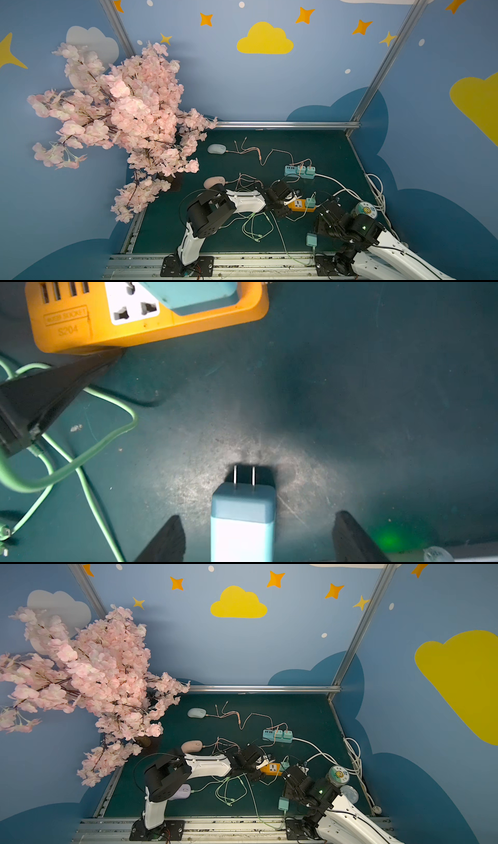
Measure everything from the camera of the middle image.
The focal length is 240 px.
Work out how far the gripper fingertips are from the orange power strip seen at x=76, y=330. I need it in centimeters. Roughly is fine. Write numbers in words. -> Sixteen centimetres.
